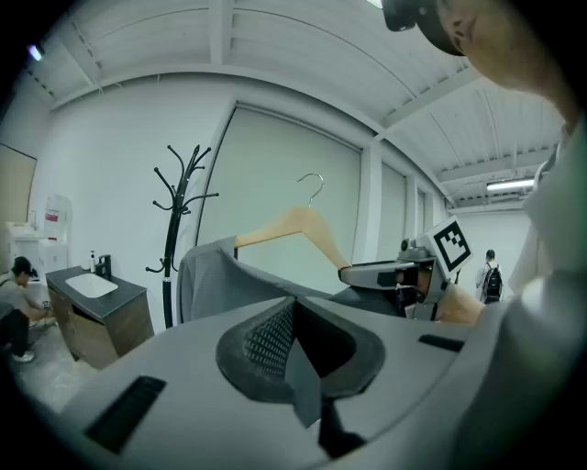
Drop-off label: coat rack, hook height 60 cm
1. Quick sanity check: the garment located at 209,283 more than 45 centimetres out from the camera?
no
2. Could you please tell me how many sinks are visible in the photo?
There is one sink visible.
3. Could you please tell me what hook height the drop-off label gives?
The label gives a hook height of 60 cm.
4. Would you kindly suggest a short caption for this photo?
Gripper-camera view of a bright white room
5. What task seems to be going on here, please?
Putting a garment on a hanger
